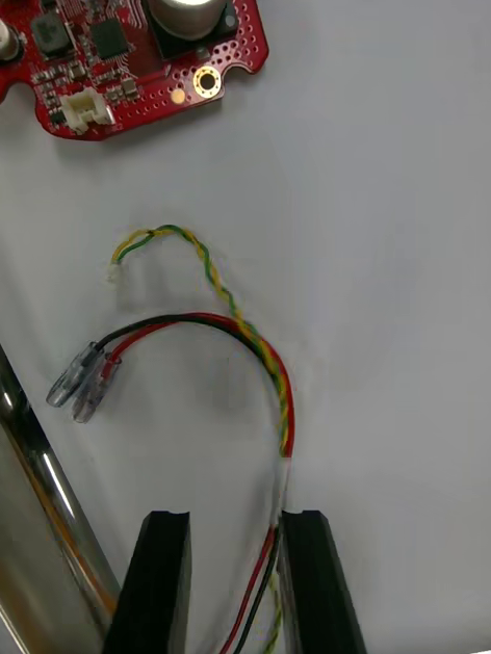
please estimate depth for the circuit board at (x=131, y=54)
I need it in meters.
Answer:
0.08 m
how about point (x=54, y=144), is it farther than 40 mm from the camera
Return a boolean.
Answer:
true
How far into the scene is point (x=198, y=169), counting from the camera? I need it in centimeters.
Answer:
10 cm
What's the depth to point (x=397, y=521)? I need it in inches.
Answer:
5 in
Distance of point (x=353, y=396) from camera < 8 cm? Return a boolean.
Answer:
false
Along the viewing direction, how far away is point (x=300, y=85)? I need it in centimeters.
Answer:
9 cm
